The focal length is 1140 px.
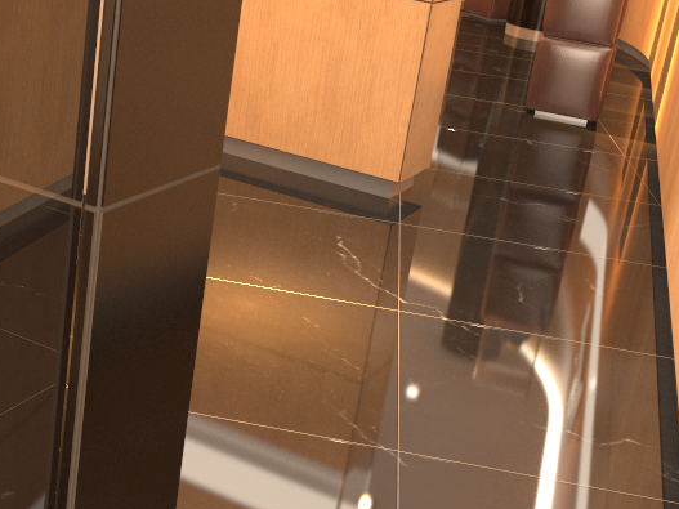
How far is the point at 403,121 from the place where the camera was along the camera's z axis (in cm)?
520

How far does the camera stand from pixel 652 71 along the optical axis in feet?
29.9

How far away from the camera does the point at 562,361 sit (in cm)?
395

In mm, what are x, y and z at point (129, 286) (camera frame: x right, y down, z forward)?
(-371, 57, 2002)

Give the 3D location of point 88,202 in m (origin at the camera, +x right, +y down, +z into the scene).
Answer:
(-0.41, -0.08, 1.85)

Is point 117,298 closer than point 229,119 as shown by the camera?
Yes

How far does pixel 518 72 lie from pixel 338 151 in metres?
4.10

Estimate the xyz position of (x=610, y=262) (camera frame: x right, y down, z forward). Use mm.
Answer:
(1148, 30, 5022)

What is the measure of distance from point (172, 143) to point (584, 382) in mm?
2206

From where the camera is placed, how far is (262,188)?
5225 millimetres

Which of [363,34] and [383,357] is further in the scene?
[363,34]

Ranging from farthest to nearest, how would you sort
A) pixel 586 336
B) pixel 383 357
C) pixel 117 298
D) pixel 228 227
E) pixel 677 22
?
1. pixel 677 22
2. pixel 228 227
3. pixel 586 336
4. pixel 383 357
5. pixel 117 298

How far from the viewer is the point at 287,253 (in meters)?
4.49

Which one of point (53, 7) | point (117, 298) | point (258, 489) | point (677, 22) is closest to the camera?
point (53, 7)

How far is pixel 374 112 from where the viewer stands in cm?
525

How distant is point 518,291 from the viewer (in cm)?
450

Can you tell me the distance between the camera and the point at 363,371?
142 inches

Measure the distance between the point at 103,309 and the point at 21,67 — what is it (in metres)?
0.55

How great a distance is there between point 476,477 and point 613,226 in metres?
2.69

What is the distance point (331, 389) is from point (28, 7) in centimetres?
213

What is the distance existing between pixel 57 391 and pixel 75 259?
23cm

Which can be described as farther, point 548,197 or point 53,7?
point 548,197

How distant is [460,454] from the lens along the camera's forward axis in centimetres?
323
